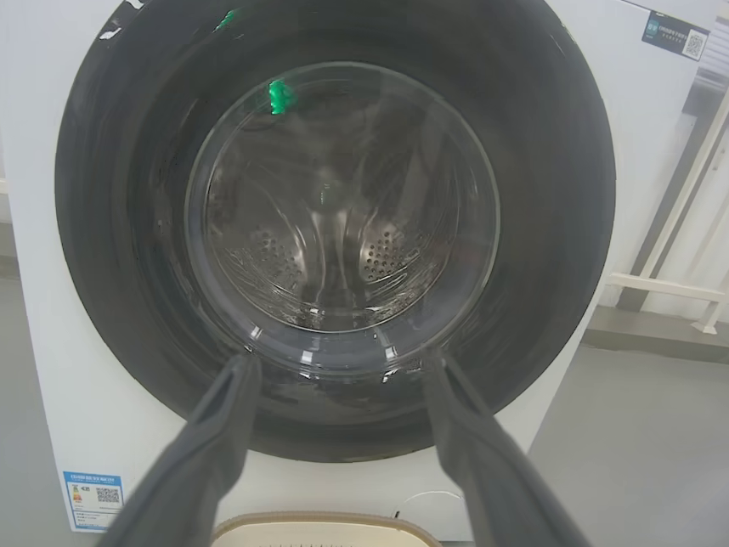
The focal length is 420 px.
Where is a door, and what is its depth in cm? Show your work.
Position in the image: (556, 194)
Endpoints: (59, 226), (612, 226)
Apparent size = 612 - 59 = 553 px
True size ≈ 48.0 cm
Depth = focal length × true size / apparent size = 420 × 48.0 / 553 = 36.5 cm
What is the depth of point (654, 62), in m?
0.363
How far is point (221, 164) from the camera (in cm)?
37.7
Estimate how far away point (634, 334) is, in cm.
147.8
